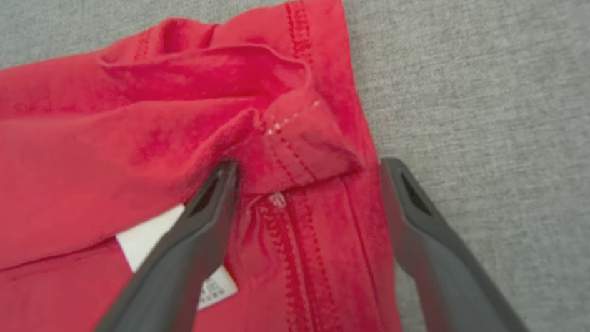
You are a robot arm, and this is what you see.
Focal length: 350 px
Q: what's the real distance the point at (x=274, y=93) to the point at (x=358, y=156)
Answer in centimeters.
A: ~3.3 centimeters
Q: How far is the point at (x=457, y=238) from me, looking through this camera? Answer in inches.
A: ~3.1 inches
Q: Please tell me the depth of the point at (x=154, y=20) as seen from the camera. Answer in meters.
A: ~0.142 meters
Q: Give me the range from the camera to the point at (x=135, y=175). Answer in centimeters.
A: ~11.2 centimeters
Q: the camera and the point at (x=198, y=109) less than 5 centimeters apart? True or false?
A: False
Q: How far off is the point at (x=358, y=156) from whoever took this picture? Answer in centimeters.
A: ~10.2 centimeters
